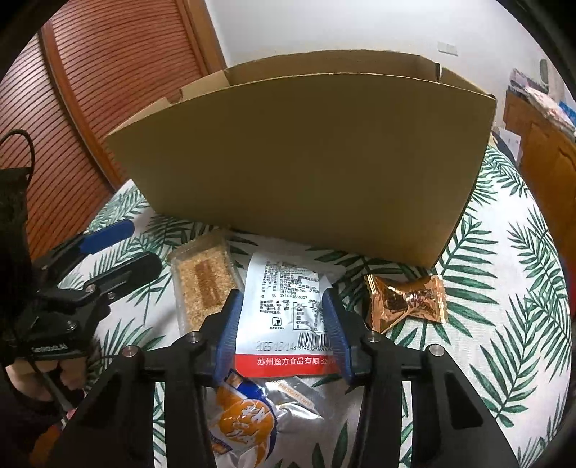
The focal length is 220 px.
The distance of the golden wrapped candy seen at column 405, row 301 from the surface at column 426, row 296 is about 18 millimeters.
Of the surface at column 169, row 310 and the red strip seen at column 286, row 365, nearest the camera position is the red strip seen at column 286, row 365.
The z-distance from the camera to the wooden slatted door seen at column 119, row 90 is 516 millimeters.
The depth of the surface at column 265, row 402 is 97 millimeters.
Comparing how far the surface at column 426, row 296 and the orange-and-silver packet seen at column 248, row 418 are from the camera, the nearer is the orange-and-silver packet seen at column 248, row 418.
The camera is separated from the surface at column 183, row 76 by 760 millimeters.
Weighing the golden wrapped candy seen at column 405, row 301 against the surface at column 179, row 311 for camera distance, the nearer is the golden wrapped candy seen at column 405, row 301.
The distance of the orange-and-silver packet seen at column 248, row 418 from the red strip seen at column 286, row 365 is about 38 millimeters.
